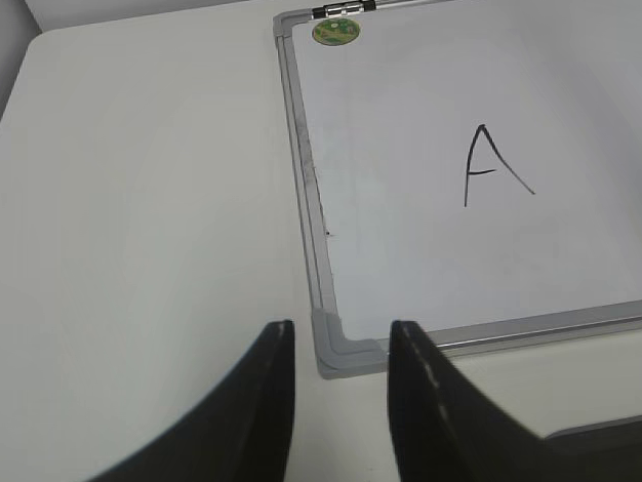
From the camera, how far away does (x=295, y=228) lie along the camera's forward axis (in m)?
0.420

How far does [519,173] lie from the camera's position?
430 millimetres

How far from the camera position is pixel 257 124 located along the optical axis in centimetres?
49.6

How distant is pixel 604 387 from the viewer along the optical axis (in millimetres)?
330

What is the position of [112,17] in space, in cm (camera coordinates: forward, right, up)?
(65.6, -27.2, 29.1)

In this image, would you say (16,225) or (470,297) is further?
(16,225)

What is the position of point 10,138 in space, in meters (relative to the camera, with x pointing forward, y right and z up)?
(0.511, -0.312, 0.103)

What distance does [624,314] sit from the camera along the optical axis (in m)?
0.351

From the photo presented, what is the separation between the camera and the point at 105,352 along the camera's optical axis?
0.369 meters

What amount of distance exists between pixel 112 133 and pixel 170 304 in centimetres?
21.6

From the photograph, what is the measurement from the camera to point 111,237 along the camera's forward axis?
1.408ft

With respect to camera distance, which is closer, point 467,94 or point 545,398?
point 545,398

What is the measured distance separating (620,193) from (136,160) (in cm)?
42.5

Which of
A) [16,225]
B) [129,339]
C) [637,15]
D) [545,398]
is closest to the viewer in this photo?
[545,398]

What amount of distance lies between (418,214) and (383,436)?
17.5 centimetres

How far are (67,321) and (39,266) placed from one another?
64mm

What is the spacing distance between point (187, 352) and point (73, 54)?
0.420 meters

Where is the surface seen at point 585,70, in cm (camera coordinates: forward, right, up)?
(49.9, 26.2, 17.0)

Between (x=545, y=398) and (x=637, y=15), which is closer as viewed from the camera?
(x=545, y=398)

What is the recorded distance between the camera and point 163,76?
553 millimetres

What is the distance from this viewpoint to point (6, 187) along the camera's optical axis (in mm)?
472

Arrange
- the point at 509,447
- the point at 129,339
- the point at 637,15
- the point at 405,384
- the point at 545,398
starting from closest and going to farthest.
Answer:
the point at 509,447 < the point at 405,384 < the point at 545,398 < the point at 129,339 < the point at 637,15

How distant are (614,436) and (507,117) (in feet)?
0.930
